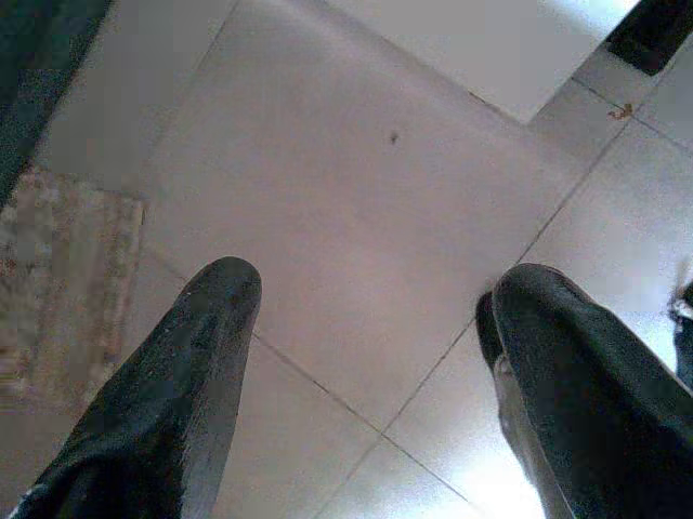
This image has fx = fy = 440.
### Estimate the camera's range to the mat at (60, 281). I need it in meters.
0.775 m

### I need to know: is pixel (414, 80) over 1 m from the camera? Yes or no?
No

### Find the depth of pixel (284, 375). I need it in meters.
0.697 m

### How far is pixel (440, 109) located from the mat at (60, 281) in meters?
0.705 m

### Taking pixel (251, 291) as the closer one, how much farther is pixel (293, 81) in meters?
0.580 m

